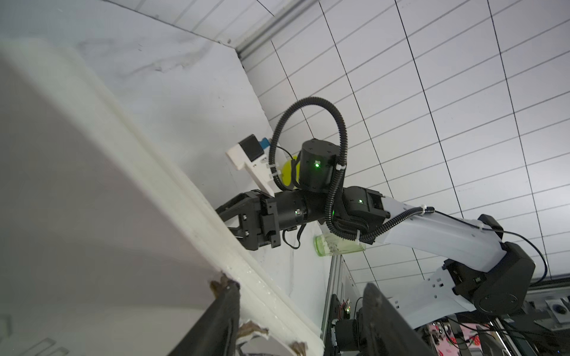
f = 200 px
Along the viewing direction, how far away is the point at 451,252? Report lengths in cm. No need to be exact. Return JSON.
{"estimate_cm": 31}
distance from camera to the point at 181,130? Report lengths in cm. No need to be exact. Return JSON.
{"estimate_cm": 32}
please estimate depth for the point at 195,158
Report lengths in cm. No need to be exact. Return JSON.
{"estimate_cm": 33}
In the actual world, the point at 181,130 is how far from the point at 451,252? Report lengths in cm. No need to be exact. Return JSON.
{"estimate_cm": 46}
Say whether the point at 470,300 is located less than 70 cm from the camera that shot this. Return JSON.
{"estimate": true}
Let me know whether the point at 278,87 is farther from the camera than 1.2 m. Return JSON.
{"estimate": false}
